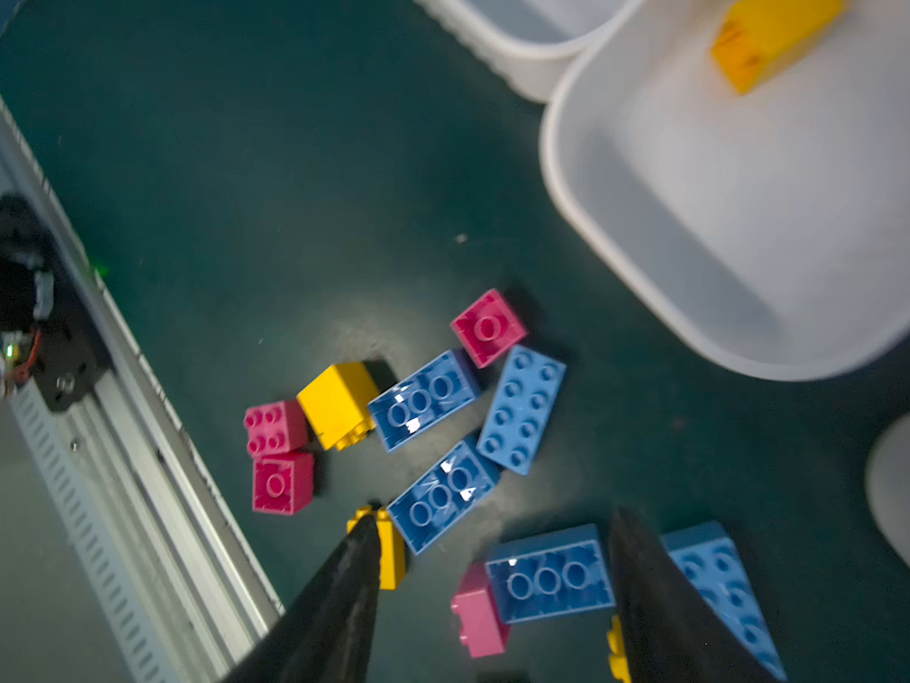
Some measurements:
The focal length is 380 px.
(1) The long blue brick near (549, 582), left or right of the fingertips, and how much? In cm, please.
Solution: 3.6 cm right
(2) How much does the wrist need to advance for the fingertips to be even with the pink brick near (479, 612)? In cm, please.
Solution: 5.6 cm
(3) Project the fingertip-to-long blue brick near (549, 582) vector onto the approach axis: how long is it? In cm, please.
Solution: 6.5 cm
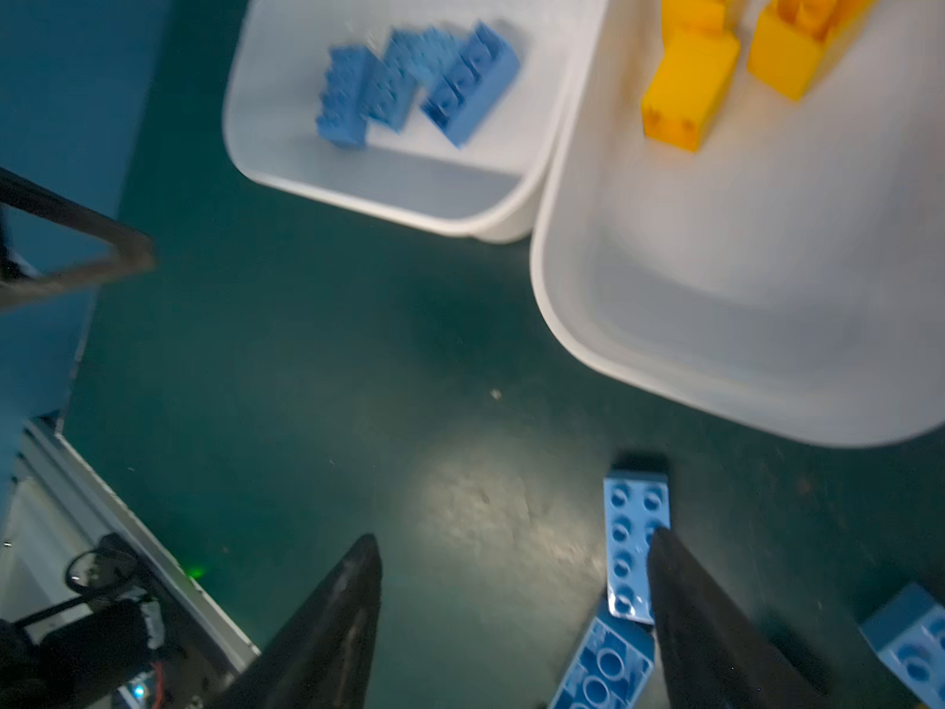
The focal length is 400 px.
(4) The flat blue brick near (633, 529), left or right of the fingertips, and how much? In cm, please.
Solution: 6.6 cm right
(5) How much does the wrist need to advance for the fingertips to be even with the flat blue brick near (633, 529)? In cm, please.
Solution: 7.2 cm
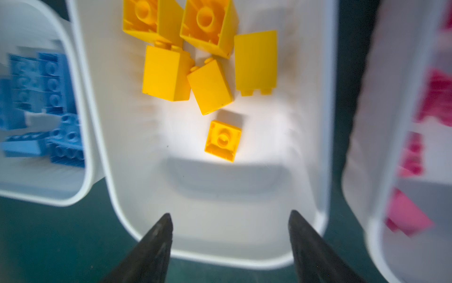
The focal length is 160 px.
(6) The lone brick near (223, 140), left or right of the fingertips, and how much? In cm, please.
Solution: 0.2 cm left
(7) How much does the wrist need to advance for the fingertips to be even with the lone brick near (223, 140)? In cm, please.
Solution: 7.8 cm
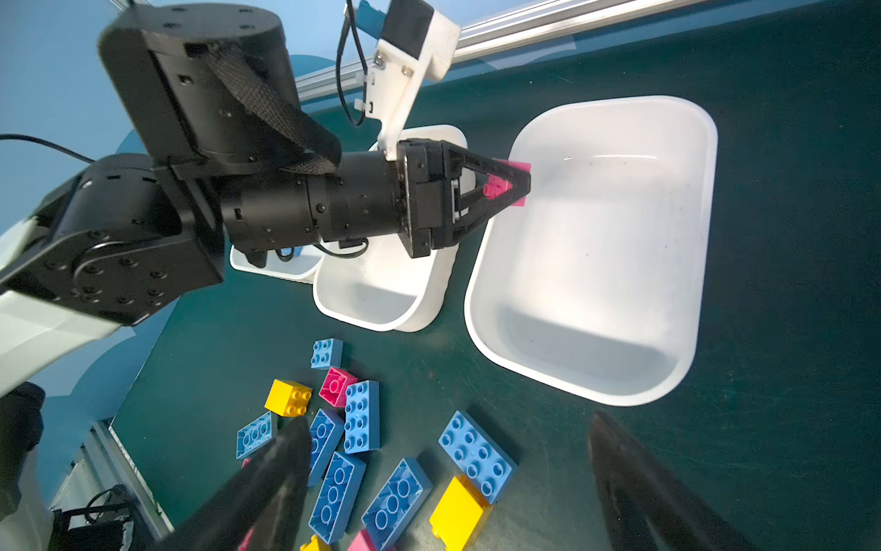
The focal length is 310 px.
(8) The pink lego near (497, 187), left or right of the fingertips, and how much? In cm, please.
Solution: 4.3 cm right
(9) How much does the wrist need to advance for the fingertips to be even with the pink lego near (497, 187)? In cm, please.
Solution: 16.6 cm
